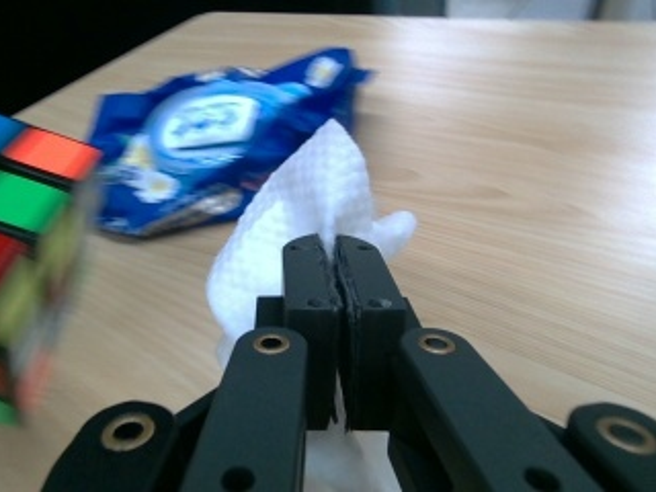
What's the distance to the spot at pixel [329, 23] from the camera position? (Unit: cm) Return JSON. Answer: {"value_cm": 48.4}
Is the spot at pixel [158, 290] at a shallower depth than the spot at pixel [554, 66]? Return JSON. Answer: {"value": true}
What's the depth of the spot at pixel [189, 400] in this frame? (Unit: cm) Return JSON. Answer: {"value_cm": 18.0}
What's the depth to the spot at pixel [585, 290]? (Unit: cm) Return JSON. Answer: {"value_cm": 19.6}
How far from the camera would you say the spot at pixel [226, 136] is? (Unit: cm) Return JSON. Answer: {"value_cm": 27.4}
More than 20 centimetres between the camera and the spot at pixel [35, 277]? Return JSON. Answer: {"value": false}
